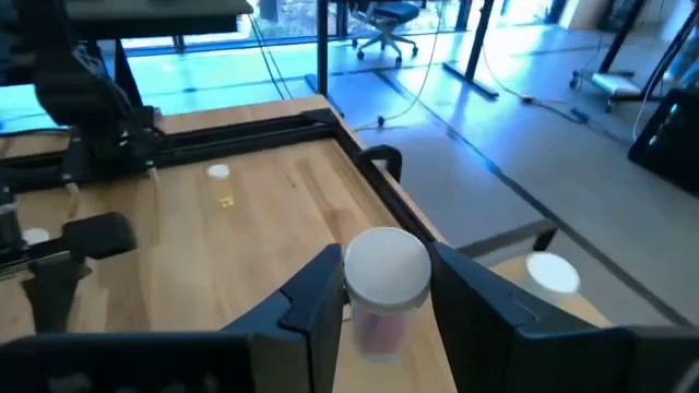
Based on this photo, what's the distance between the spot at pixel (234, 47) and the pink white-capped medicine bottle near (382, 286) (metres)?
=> 3.76
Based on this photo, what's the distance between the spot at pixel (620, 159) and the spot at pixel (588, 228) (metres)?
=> 0.86
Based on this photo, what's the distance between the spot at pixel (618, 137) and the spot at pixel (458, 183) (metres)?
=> 1.47
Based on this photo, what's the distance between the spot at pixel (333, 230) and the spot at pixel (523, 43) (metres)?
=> 4.54
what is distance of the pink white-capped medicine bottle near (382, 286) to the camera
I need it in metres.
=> 0.10
